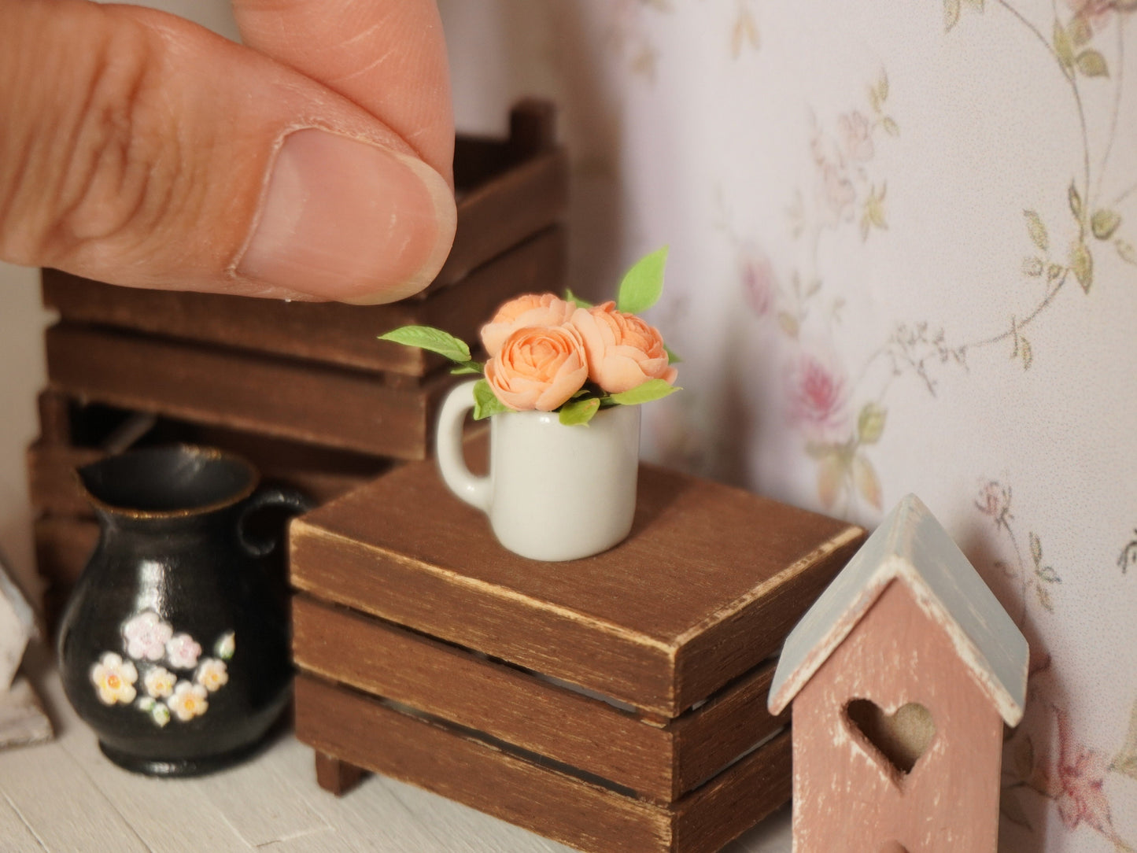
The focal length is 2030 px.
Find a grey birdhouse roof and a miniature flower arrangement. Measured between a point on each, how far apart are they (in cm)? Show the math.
Grey birdhouse roof: at (932, 592), depth ≈ 12.7 cm
Miniature flower arrangement: at (564, 352), depth ≈ 13.9 cm
Offset in the image plane ≈ 2.8 cm
Depth offset = 13.9 - 12.7 = 1.2 cm
Straight-line distance = √(offset in the image plane² + depth offset²) = √(2.8² + 1.2²) = 3.0 cm
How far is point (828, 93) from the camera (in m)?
0.150
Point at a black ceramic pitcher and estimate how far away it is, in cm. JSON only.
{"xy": [176, 613], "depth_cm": 15.5}
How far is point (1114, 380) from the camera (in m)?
0.135
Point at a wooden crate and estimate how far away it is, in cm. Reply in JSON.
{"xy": [348, 334], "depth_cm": 16.2}
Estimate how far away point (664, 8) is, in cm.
16.4
